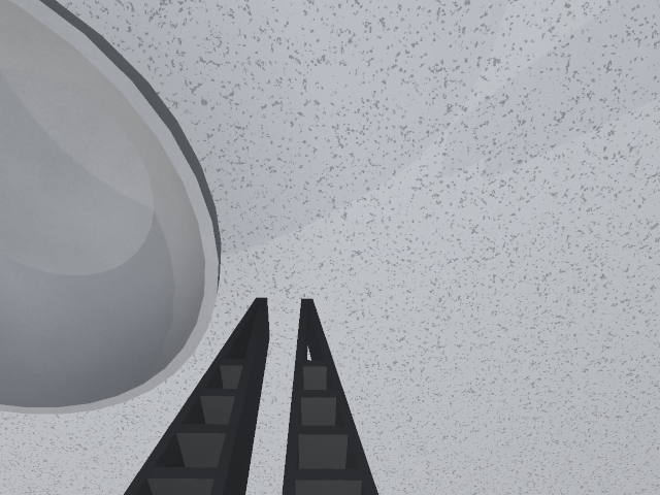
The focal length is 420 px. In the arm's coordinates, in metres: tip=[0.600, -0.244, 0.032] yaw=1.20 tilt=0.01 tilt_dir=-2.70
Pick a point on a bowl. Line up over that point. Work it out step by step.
Bowl: at (93, 222)
Spot straight below the gripper: (293, 261)
Offset right in the image ≈ -0.060 m
Offset up in the image ≈ 0.015 m
Image right, in the arm's axes = (cos(yaw), sin(yaw)) = (cos(1.20), sin(1.20)) = (0.362, 0.932)
Image up, in the arm's axes = (-sin(yaw), cos(yaw)) = (-0.932, 0.362)
Move = offset right × image right + offset up × image up = -0.060 × (0.362, 0.932) + 0.015 × (-0.932, 0.362) = (-0.036, -0.050) m
New position = tip + move = (0.600, -0.244) + (-0.036, -0.050) = (0.564, -0.294) m
Distance to move = √((-0.036)² + (-0.050)²) = 0.062 m
Lined up to begin with (within 0.02 m)? 0.062 ≥ 0.02, so no
